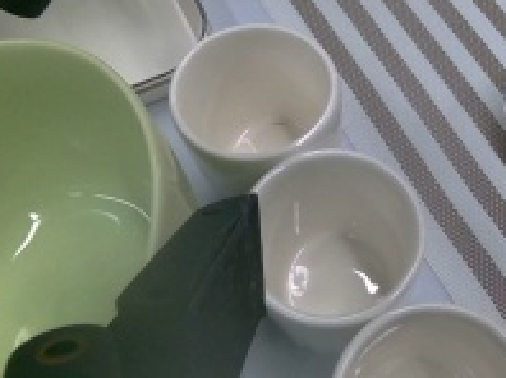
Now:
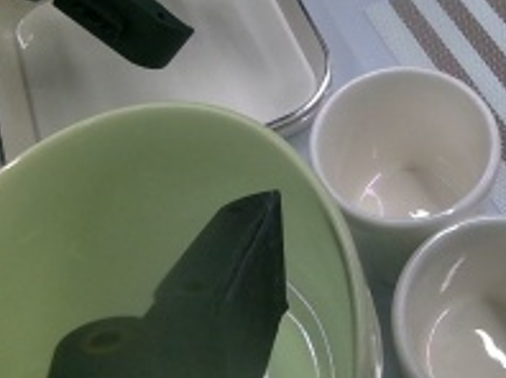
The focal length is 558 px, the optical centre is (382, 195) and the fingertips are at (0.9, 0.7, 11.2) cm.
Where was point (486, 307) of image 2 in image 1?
[341, 242]
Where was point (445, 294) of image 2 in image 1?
[301, 232]
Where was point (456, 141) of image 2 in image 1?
[310, 90]
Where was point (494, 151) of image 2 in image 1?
[332, 94]
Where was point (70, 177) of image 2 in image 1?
out of view
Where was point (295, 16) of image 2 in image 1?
out of view
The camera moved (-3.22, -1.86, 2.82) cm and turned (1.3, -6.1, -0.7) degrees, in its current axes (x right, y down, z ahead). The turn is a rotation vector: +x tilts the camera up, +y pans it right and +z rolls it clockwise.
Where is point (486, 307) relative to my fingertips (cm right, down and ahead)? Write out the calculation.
In image 1: (341, 242)
Lens distortion: small
Without the rotation = (341, 242) rotated by (-1.3, 6.1, 0.7) degrees = (400, 255)
Disparity in x = 400 - 486 = -86 px
Pixels from centre = 400 - 382 = 18 px
Depth = (focal length * move right - pixels from centre * move ahead) / disparity = (558 * (-3.22) - 18 * 2.82) / (-86) = (-1796.76 - 50.76) / (-86) = -1847.52 / (-86) = 21.5 cm
Right of the camera = (x - centre x) * depth / focal length = (486 - 382) * 21.5 / 558 = 4.0 cm
Down from the camera = (y - centre y) * depth / focal length = (307 - 195) * 21.5 / 558 = 4.3 cm
Offset = (right, down, depth) - fingertips = (4.0, 4.3, 21.5) - (0.9, 0.7, 11.2) = (3.1, 3.6, 10.3) cm
If I closed now, would that point be between the fingertips? no
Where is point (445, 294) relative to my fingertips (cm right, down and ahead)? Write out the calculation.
In image 1: (301, 232)
Lens distortion: small
Without the rotation = (301, 232) rotated by (-1.3, 6.1, 0.7) degrees = (360, 244)
Disparity in x = 360 - 445 = -85 px
Pixels from centre = 360 - 382 = -22 px
Depth = (focal length * move right - pixels from centre * move ahead) / disparity = (558 * (-3.22) - (-22) * 2.82) / (-85) = (-1796.76 - (-62.04)) / (-85) = -1734.72 / (-85) = 20.4 cm
Right of the camera = (x - centre x) * depth / focal length = (445 - 382) * 20.4 / 558 = 2.3 cm
Down from the camera = (y - centre y) * depth / focal length = (294 - 195) * 20.4 / 558 = 3.6 cm
Offset = (right, down, depth) - fingertips = (2.3, 3.6, 20.4) - (0.9, 0.7, 11.2) = (1.4, 2.9, 9.2) cm
If I closed now, would that point be between the fingertips? no
